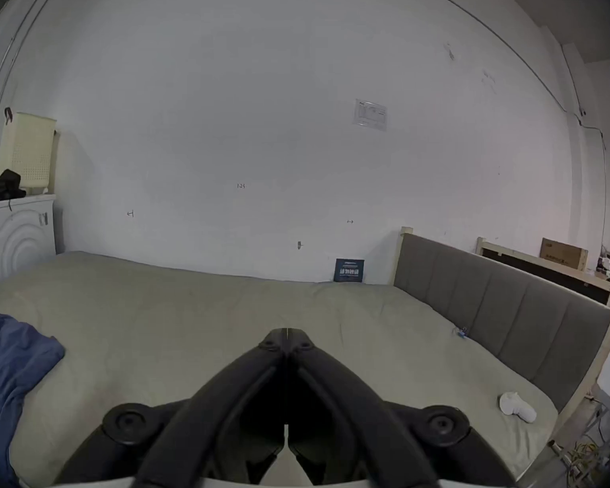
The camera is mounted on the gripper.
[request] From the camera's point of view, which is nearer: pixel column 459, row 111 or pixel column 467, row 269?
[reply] pixel column 467, row 269
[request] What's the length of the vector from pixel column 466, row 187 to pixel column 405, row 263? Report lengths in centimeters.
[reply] approx. 83.4 cm
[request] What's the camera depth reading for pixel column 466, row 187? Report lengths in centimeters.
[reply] approx. 135.0 cm
